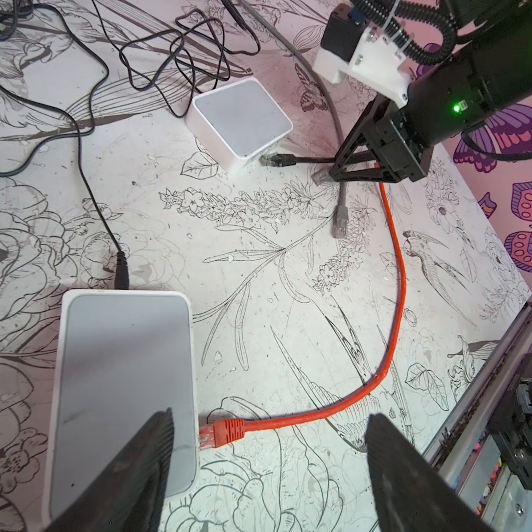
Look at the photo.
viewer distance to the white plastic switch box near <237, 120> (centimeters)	28
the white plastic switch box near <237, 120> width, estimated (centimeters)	7
